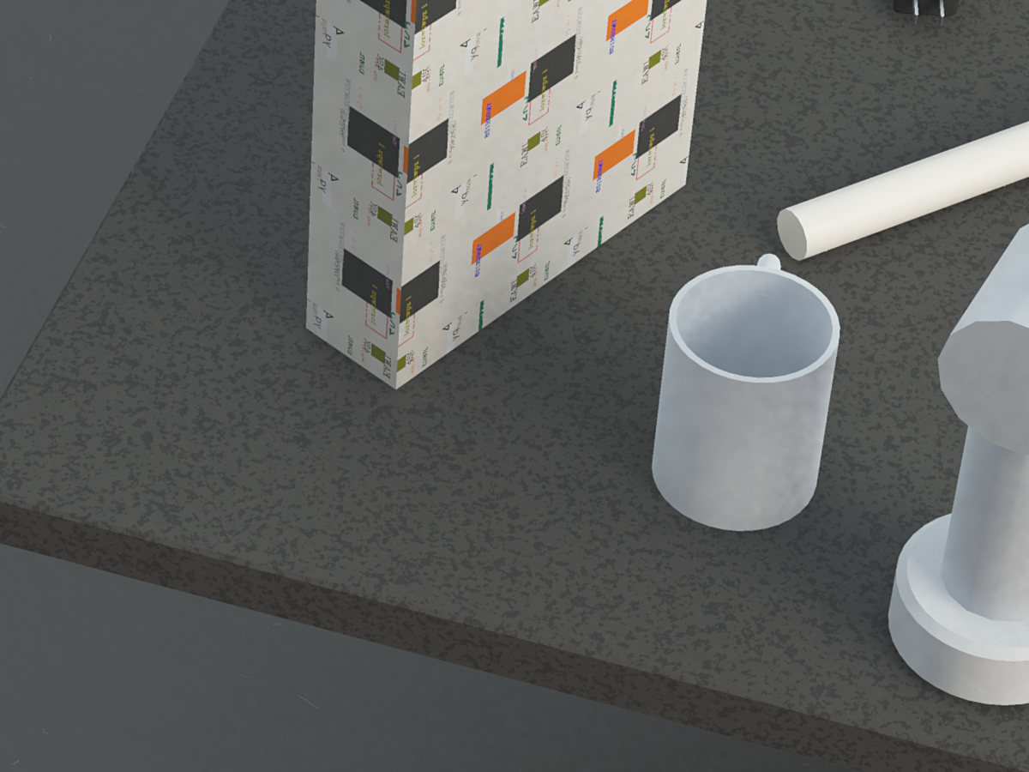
**Depth of the mug @ (737, 422) from the viewer?**
172 centimetres, roughly.

**Measure the straight-line distance from the spot at pixel (1003, 547) to the mug @ (737, 422).**
I'd say 13 centimetres.

**How far back from the lens is the spot at pixel (522, 521)?**
It's roughly 176 centimetres from the lens.

